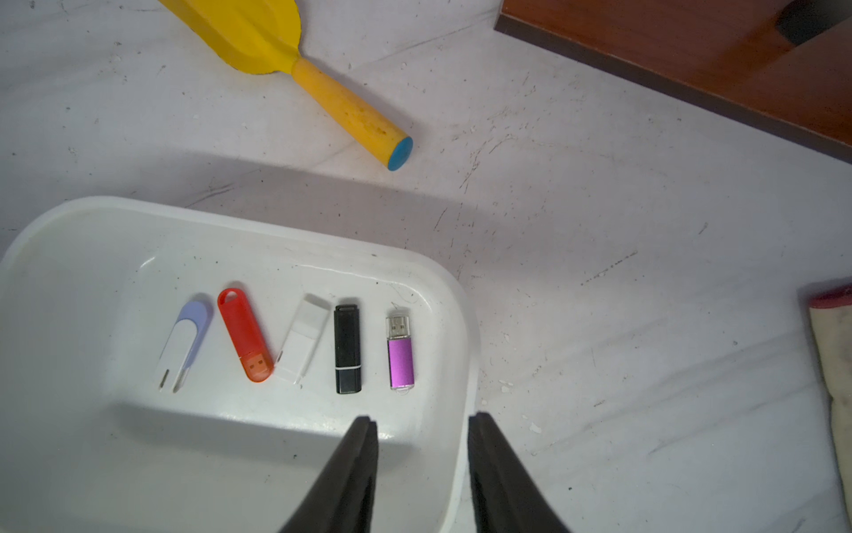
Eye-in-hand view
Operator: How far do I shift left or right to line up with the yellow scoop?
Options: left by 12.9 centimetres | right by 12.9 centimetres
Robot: left by 12.9 centimetres
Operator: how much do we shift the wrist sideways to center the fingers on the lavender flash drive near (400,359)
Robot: Left by 1.6 centimetres
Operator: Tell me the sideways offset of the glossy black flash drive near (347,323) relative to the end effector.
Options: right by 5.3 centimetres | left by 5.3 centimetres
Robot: left by 5.3 centimetres
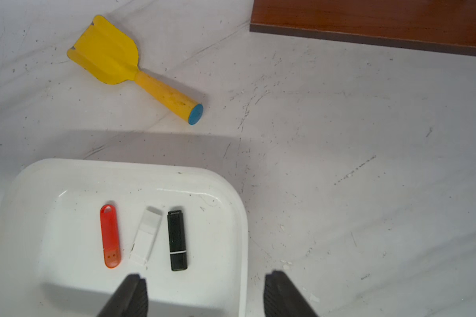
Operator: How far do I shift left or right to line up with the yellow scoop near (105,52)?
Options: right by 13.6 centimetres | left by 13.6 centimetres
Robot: left by 13.6 centimetres
